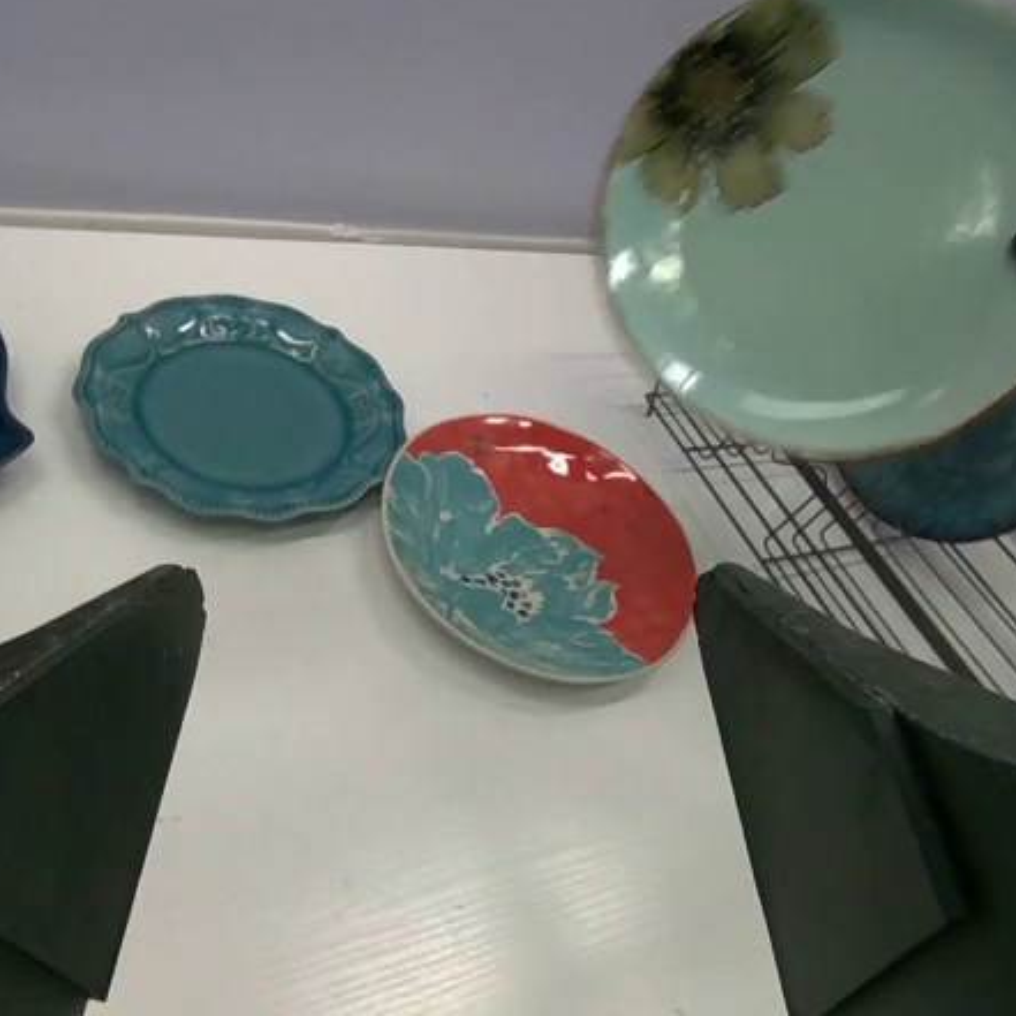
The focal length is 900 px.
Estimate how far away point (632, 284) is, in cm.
38.3
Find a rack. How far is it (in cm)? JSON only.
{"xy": [975, 611], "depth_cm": 70.5}
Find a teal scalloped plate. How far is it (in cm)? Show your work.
Position in the image: (238, 406)
Edge pixels: (74, 391), (402, 423)
Size in the image = sqrt((402 - 74)^2 + (423 - 391)^2) = 330 px
True size: about 20.2 cm
Distance = focal length * true size / size in the image = 900 * 20.2 / 330 = 55.1 cm
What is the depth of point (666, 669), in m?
0.562
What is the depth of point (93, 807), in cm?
10.9
